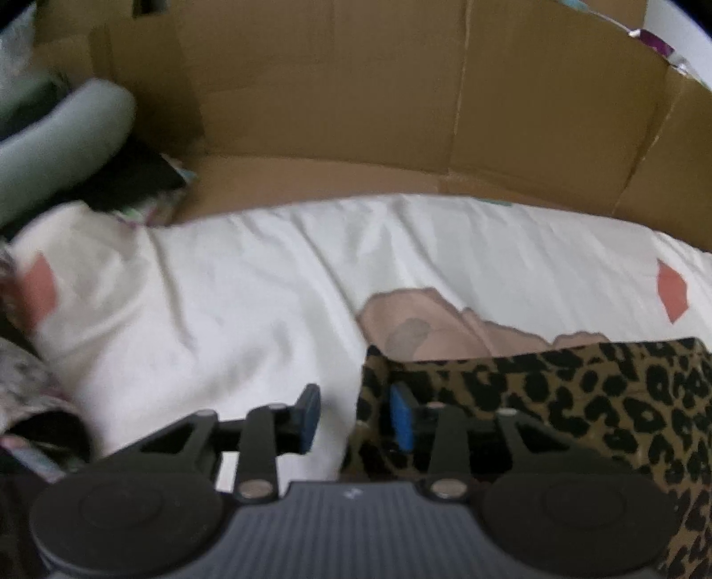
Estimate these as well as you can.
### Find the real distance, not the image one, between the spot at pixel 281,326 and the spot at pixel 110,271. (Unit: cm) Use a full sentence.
The segment joining the spot at pixel 281,326 and the spot at pixel 110,271 has a length of 14.5 centimetres.

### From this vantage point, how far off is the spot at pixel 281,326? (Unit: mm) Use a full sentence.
In camera coordinates, the spot at pixel 281,326 has a depth of 187 millimetres.

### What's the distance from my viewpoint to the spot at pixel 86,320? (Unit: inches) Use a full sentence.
Looking through the camera, the spot at pixel 86,320 is about 6.8 inches away.

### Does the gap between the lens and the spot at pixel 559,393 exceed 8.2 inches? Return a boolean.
False

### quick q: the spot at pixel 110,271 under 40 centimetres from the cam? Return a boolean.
True

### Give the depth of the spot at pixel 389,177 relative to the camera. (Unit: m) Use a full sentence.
Looking through the camera, the spot at pixel 389,177 is about 0.318 metres away.

